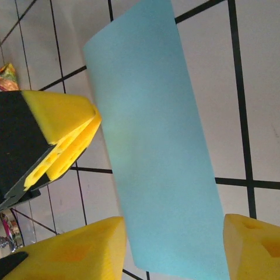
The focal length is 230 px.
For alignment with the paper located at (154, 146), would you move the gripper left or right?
Left.

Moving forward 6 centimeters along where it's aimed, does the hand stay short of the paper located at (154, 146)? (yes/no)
Yes.

